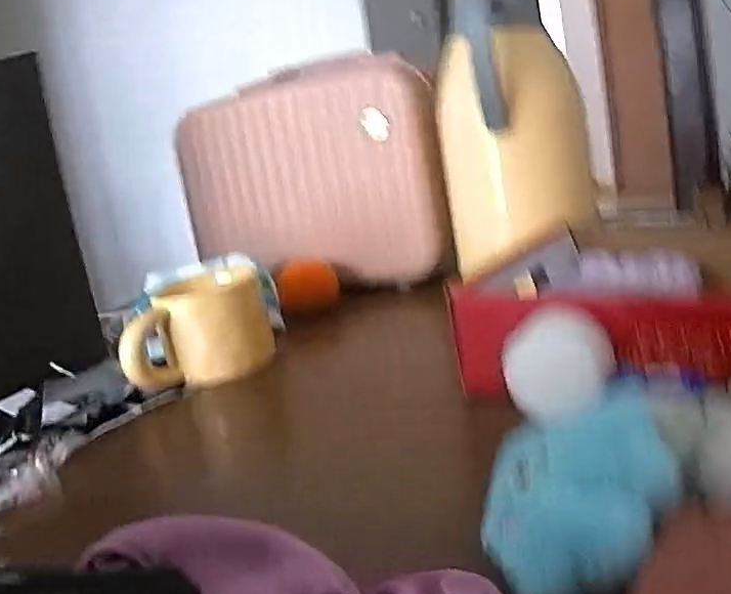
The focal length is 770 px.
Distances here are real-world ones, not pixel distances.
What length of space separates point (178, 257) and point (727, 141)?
328.1 cm

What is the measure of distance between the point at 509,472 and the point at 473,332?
0.18 m

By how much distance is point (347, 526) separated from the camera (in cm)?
36.4

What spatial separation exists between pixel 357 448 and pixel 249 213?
43.9cm

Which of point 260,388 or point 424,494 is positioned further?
point 260,388

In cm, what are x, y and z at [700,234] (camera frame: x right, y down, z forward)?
(27.5, -6.0, 58.9)

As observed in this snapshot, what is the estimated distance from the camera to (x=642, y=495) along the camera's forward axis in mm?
254

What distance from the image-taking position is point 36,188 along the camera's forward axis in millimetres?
665

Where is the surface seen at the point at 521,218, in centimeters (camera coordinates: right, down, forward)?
(13.6, -7.1, 66.1)

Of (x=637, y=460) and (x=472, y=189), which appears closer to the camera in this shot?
(x=637, y=460)

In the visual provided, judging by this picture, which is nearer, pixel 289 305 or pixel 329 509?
pixel 329 509

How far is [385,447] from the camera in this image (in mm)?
445

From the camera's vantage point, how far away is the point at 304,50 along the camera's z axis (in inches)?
121.41

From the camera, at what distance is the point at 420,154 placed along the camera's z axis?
741 mm

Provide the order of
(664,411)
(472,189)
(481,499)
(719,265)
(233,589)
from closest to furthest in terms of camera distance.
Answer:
1. (233,589)
2. (664,411)
3. (481,499)
4. (719,265)
5. (472,189)

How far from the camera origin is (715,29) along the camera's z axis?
4197mm

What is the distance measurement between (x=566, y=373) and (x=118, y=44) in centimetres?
360.8

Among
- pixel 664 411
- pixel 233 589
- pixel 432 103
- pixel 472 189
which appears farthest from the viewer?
pixel 432 103

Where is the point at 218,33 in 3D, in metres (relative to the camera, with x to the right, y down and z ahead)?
(-0.661, -1.193, 3.229)

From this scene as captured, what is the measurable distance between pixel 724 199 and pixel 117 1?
10.841ft

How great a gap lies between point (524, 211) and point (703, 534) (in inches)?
17.65

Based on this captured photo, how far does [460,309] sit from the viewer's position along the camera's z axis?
46.8 cm

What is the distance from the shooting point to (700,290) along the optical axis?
556mm
